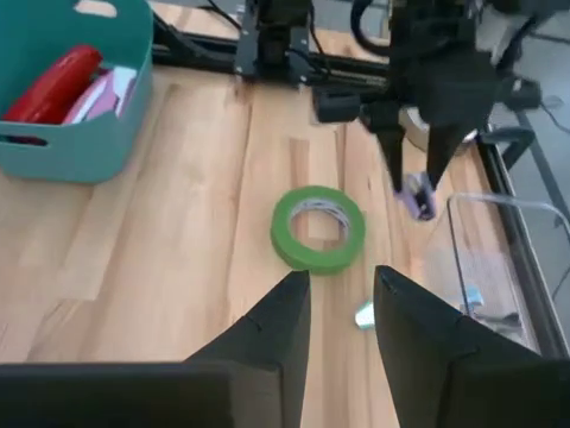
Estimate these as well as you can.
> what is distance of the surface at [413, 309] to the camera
Roughly 3.0in.
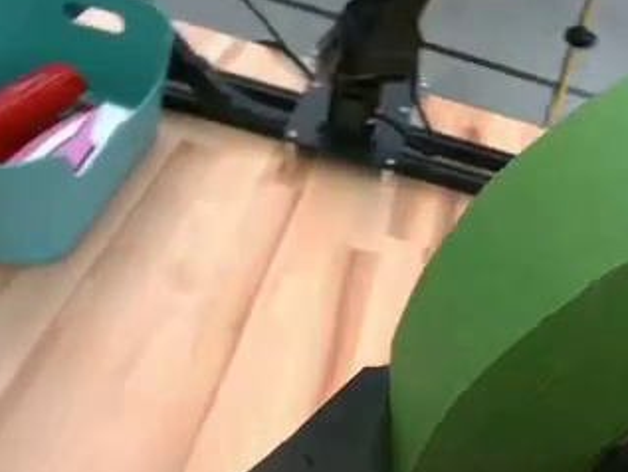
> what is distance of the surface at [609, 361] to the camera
Roughly 2.5in.
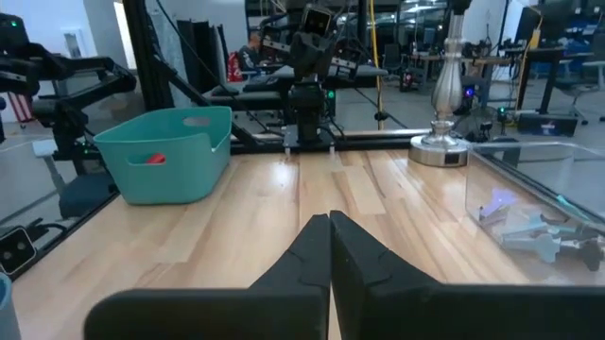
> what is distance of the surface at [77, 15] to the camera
Roughly 146.6in.
